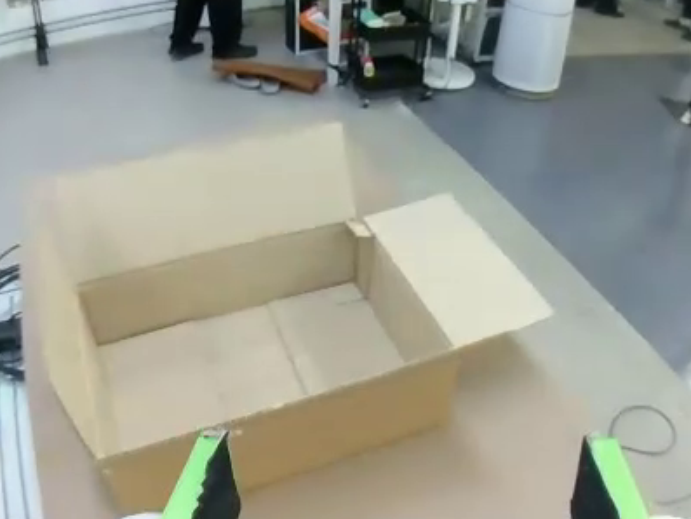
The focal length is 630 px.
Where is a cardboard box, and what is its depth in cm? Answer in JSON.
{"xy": [218, 289], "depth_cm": 75.4}
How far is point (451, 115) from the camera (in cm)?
316.5
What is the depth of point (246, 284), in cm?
76.8
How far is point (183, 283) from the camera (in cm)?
72.6
